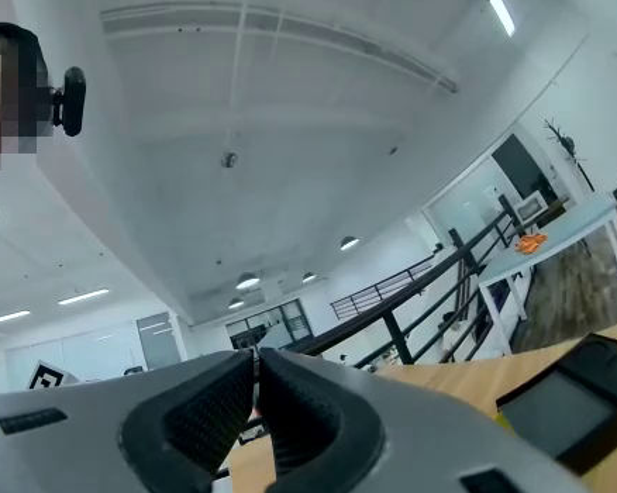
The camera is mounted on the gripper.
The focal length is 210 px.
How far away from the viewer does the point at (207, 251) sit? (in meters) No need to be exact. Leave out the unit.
4.69
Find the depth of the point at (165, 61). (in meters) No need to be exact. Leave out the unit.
1.30
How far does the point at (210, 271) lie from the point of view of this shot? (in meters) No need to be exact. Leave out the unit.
5.47
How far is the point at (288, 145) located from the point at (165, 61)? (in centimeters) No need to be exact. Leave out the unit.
215
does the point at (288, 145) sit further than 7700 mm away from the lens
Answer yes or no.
no
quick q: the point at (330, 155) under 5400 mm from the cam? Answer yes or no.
yes
